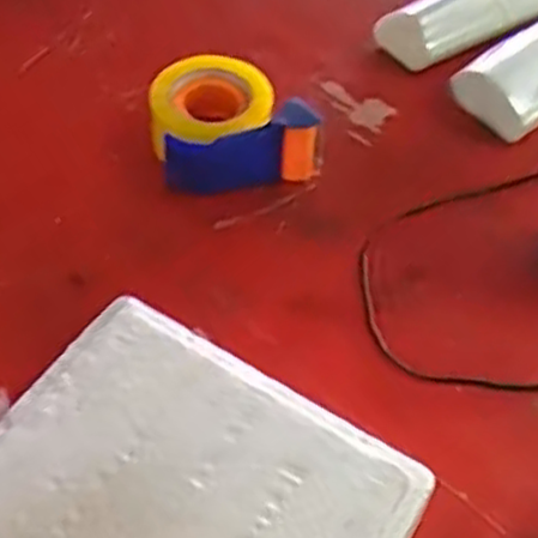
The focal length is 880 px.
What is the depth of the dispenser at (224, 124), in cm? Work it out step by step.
Edge pixels: (150, 124), (321, 124)
Physical size: about 16.6 cm
Apparent size = 321 - 150 = 171 px
Distance from the camera = focal length * physical size / apparent size = 880 * 16.6 / 171 = 85.4 cm
